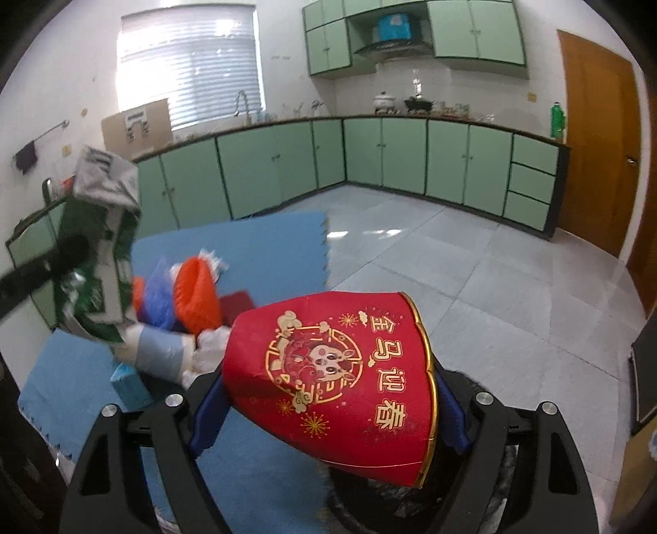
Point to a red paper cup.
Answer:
[332, 377]

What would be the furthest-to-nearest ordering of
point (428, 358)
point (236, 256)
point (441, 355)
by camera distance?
point (441, 355), point (236, 256), point (428, 358)

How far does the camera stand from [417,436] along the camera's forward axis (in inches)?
2.91

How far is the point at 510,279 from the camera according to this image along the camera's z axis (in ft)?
3.612

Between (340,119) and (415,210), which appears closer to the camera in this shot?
(415,210)

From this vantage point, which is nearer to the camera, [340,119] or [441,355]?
[441,355]

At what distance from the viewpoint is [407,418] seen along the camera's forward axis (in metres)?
0.078

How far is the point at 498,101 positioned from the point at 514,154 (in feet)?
2.515

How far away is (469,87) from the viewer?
1606mm

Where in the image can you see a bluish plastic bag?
(158, 297)

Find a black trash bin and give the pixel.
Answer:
[410, 505]

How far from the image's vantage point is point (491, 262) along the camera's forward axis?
49.03 inches

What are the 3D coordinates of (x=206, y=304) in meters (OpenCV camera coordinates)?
(-0.125, 0.026, 0.235)

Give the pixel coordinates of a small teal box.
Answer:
(129, 382)

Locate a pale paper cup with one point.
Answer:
[158,353]

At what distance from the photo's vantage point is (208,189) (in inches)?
63.92

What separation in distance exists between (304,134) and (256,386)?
2363 millimetres

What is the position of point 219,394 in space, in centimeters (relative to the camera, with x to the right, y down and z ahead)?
(-4.5, 4.7, 8.9)

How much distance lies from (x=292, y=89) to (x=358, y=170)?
1252 mm

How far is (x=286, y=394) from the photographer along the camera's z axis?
0.287ft

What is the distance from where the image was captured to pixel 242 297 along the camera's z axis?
0.311 metres

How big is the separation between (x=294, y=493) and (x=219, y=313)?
0.194 metres
